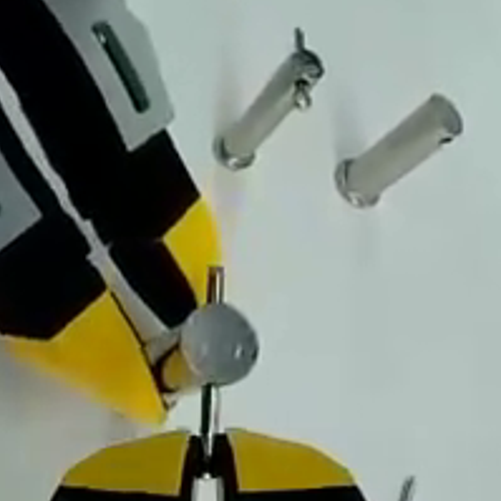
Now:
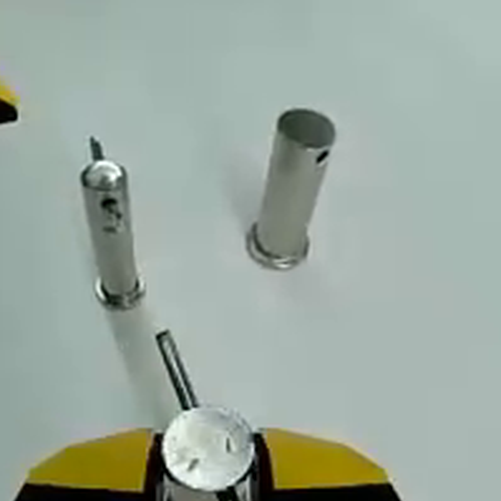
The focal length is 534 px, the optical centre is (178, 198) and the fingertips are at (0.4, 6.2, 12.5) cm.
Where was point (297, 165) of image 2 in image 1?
[422, 136]
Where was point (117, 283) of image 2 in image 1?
[243, 144]
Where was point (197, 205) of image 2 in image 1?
[311, 120]
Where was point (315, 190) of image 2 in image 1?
[421, 161]
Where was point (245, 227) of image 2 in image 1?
[339, 158]
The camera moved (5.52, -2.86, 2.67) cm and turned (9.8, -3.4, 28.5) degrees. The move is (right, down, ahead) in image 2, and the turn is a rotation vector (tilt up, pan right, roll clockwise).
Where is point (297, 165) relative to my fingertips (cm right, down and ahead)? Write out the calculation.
Match in image 1: (422, 136)
Lens distortion: too large to triangulate
Depth ≈ 17.0 cm
Right of the camera = (x − centre x) × depth / focal length = (297 − 178) × 17.0 / 534 = 3.8 cm
Down from the camera = (y − centre y) × depth / focal length = (165 − 198) × 17.0 / 534 = -1.1 cm
From the fingertips = (right, down, depth) − fingertips = (3.8, -1.1, 17.0) − (0.4, 6.2, 12.5) = (3.4, -7.3, 4.5) cm
Would the fingertips close on that exact spot? no
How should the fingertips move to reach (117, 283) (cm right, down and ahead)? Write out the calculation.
Match in image 1: (243, 144)
Lens distortion: small
With the camera's turn undone = (243, 144) rotated by (-9.8, 3.4, -28.5) degrees = (262, 200)
Parallax in x = 262 − 117 = 145 px
Pixels from centre = 262 − 178 = 84 px
Depth = (focal length × move right − pixels from centre × move ahead) / parallax = (534 × 5.52 − 84 × 2.67) / 145 = (2947.68 − 224.28) / 145 = 2723.4 / 145 = 18.8 cm
Right of the camera = (x − centre x) × depth / focal length = (117 − 178) × 18.8 / 534 = -2.1 cm
Down from the camera = (y − centre y) × depth / focal length = (283 − 198) × 18.8 / 534 = 3.0 cm
From the fingertips = (right, down, depth) − fingertips = (-2.1, 3.0, 18.8) − (0.4, 6.2, 12.5) = (-2.5, -3.2, 6.3) cm
Would the fingertips close on that exact spot? no
